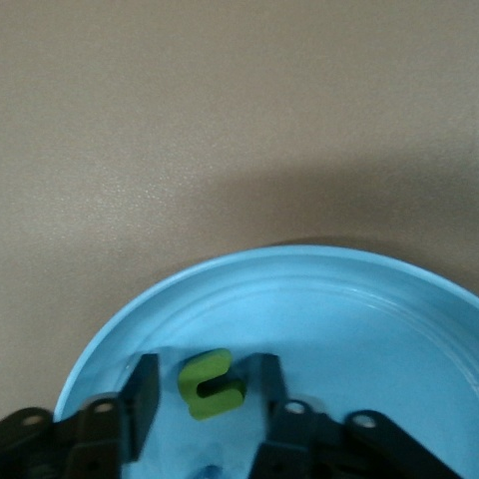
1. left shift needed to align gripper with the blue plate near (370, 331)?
No
